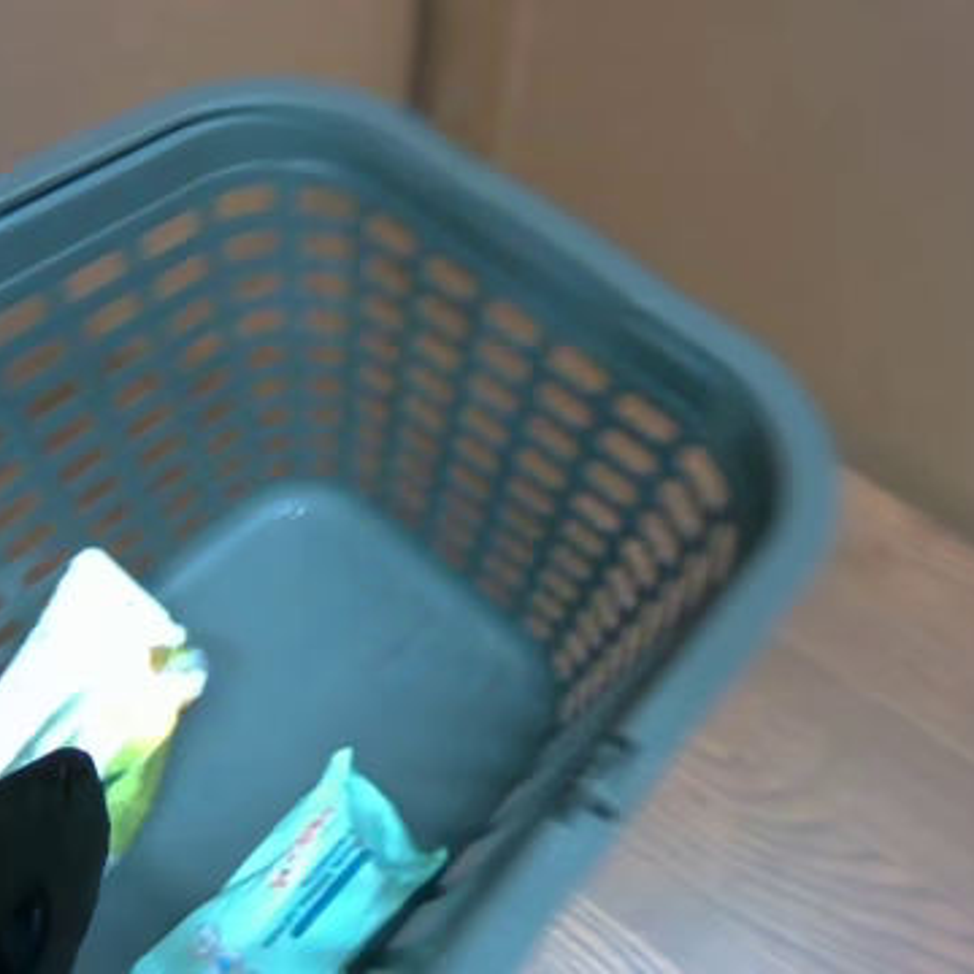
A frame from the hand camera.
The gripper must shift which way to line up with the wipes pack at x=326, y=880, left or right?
Left.
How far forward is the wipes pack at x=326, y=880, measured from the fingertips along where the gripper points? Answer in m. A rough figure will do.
0.21 m.
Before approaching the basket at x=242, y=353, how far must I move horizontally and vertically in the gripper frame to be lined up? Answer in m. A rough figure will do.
Left by 0.14 m; down by 0.06 m.
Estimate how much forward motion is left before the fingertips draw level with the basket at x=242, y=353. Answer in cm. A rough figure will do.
35 cm.
